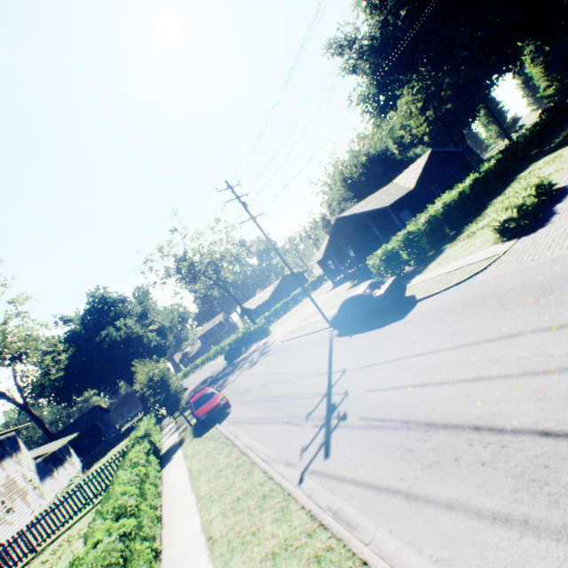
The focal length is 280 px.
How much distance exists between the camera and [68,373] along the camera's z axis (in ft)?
157

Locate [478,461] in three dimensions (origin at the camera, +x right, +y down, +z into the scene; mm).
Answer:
(2926, 2673, 4266)

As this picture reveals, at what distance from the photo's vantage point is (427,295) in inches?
469

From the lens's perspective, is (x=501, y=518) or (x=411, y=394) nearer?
(x=501, y=518)

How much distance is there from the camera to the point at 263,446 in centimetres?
948

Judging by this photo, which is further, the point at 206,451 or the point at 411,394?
the point at 206,451

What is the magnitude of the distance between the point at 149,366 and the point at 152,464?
6340 millimetres

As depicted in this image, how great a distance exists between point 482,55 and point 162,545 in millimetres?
61446

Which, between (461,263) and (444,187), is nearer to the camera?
(461,263)

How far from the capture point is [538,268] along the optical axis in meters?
8.16

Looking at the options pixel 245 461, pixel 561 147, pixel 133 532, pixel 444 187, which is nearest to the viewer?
pixel 133 532

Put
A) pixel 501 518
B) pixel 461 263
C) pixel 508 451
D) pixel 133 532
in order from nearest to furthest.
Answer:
pixel 501 518 → pixel 508 451 → pixel 133 532 → pixel 461 263

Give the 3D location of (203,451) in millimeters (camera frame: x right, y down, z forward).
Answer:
(-3579, 7455, 12656)

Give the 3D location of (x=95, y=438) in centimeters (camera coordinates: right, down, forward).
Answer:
(-2828, 2323, 4259)

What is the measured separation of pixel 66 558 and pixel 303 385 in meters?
12.5

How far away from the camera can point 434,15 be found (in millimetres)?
30703

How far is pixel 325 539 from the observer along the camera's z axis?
15.3ft

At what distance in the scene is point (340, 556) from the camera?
4.23 metres

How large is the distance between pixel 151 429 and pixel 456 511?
1879 centimetres

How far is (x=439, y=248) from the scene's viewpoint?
746 inches

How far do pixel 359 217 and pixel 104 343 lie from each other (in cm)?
5092

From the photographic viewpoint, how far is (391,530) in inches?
166

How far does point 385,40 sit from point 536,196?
127 feet
